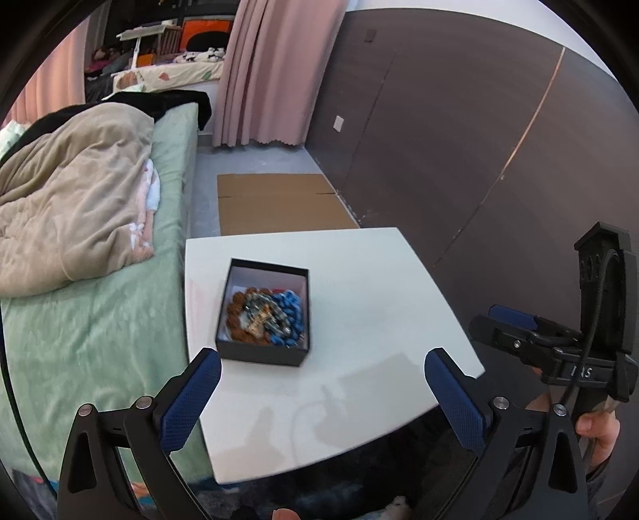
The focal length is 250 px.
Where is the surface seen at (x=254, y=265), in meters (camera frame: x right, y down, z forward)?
(-0.086, -0.016, 0.308)

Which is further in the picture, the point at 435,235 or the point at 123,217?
the point at 435,235

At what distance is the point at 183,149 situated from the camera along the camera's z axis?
58.5 centimetres

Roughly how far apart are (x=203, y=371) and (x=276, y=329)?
19.2 centimetres

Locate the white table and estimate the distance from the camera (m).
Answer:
(360, 280), 0.413 m

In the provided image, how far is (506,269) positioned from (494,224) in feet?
0.456

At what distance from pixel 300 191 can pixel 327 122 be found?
0.545 meters

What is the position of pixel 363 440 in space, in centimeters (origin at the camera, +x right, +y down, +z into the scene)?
(5.1, 19.7, 24.8)

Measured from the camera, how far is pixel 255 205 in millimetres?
1165

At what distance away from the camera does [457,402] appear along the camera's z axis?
7.4cm

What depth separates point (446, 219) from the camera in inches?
30.15

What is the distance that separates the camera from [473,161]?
61.5cm

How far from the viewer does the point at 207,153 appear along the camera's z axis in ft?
4.560

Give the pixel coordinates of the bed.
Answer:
(92, 312)

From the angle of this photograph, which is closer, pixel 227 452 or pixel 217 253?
pixel 227 452

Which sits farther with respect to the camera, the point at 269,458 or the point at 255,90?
the point at 255,90

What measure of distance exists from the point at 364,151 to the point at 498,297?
920mm

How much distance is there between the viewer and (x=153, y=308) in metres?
0.284

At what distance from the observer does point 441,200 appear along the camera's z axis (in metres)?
0.770
